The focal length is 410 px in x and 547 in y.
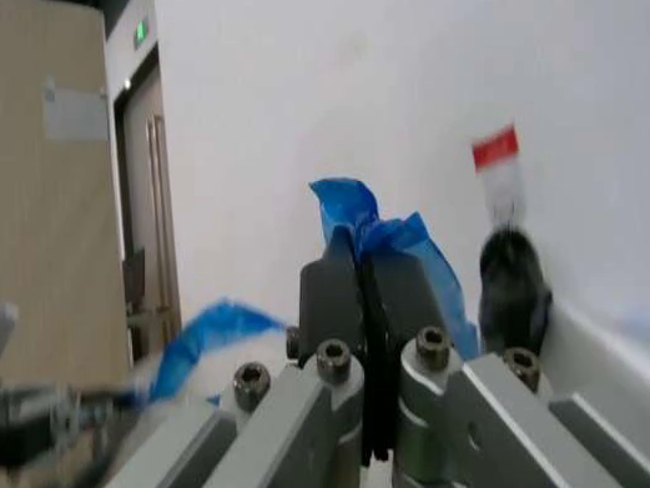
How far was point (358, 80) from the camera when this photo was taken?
0.594m

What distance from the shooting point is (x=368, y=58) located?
0.581 m

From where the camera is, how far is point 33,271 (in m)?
1.814

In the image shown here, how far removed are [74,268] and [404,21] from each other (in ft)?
6.413

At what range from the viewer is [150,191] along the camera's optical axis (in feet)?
12.202

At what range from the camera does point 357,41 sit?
1.953 ft

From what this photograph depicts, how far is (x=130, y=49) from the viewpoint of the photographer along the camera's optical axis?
3.786m

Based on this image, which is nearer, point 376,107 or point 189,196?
point 376,107

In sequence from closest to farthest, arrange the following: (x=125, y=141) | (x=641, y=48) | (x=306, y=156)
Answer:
1. (x=641, y=48)
2. (x=306, y=156)
3. (x=125, y=141)

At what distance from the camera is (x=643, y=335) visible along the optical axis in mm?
360

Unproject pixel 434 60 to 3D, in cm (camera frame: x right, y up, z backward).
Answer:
(13.6, 17.2, -51.2)

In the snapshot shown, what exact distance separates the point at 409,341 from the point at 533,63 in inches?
16.76

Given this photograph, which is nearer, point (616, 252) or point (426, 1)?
point (616, 252)

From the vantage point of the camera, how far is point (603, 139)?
395 mm

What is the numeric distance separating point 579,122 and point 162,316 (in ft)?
11.091

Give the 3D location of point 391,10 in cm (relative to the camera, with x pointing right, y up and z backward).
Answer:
(8.9, 23.8, -55.4)

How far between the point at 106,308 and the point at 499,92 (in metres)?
2.073

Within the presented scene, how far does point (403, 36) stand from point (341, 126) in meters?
0.132

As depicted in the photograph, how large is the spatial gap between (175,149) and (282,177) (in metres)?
0.411

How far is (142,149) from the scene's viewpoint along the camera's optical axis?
3.850 metres

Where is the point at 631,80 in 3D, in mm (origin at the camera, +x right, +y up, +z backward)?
(281, 112, -380)

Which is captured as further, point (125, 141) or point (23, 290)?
point (125, 141)

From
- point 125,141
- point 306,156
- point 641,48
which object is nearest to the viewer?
point 641,48
